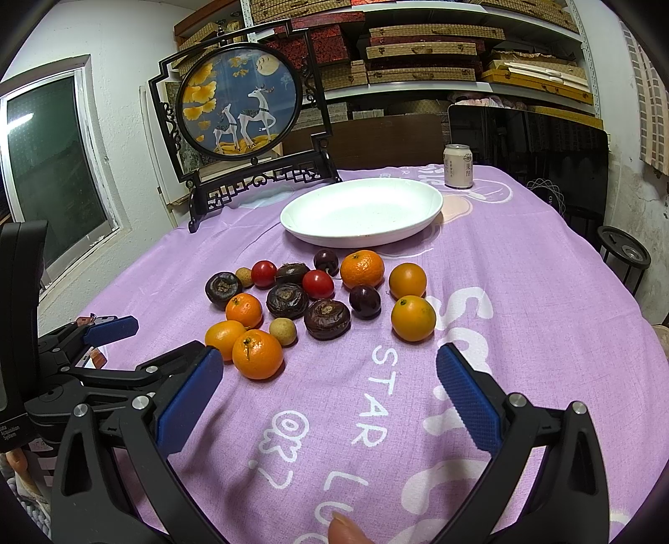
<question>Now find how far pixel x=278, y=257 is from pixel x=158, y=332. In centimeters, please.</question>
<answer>19.4</answer>
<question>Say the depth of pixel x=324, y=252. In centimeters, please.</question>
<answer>28.8</answer>
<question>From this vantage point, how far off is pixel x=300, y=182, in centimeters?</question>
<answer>65.1</answer>
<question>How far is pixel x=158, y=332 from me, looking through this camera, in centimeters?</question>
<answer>25.9</answer>
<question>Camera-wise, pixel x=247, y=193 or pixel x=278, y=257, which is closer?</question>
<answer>pixel x=278, y=257</answer>
